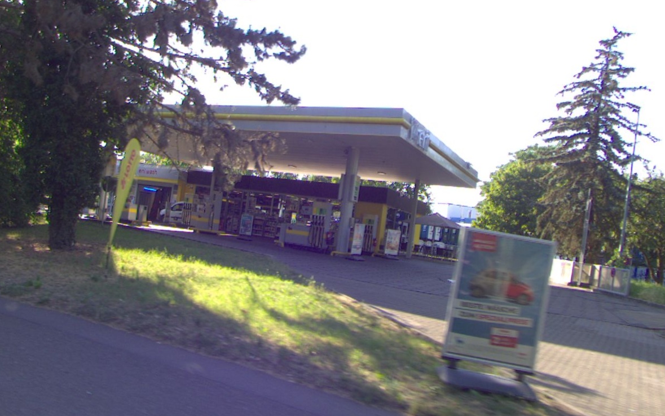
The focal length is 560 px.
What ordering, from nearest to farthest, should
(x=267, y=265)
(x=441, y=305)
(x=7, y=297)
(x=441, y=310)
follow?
(x=7, y=297)
(x=441, y=310)
(x=441, y=305)
(x=267, y=265)

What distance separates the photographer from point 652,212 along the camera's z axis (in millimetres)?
29050

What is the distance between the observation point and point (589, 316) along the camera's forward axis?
1407 cm

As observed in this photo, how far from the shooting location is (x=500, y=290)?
18.3 ft

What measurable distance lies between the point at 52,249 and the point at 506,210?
45.4 meters

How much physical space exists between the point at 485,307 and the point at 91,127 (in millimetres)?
10650

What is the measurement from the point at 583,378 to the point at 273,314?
13.6 feet

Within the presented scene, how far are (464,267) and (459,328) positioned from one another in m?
0.58

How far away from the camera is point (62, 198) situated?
502 inches

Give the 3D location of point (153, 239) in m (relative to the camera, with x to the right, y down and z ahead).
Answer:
(-6.13, 1.04, 18.66)

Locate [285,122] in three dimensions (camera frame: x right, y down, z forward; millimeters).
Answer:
(-1912, -3274, 22291)

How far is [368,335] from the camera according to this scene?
7.36 m

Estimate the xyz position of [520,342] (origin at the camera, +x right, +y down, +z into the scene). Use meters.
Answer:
(1.85, 1.28, 5.57)

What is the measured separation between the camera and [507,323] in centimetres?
556

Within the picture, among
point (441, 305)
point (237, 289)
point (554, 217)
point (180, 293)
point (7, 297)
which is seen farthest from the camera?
point (554, 217)

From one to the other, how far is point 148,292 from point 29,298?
1.77m

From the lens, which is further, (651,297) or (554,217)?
(554,217)

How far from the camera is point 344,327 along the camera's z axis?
25.8 feet

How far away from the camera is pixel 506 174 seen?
53.9 meters

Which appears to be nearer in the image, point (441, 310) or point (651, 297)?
point (441, 310)

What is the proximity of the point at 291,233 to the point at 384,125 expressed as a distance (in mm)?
7263

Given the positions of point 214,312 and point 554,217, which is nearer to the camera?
point 214,312

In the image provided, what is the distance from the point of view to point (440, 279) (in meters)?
20.9
